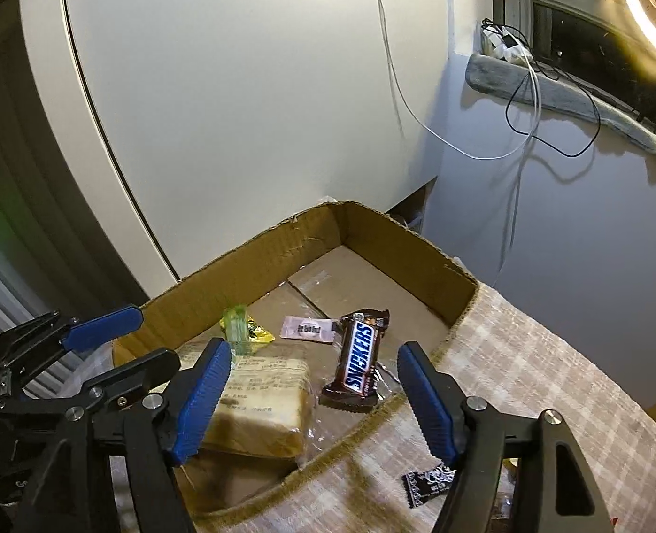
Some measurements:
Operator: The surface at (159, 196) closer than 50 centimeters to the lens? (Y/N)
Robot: Y
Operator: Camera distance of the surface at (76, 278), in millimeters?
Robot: Looks like 309 millimeters.
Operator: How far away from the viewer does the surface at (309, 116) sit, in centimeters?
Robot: 32.7 centimeters or so.
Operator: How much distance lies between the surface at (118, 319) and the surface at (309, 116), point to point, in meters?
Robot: Just about 0.307 meters.
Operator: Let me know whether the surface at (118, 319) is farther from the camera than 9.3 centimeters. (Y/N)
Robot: Y
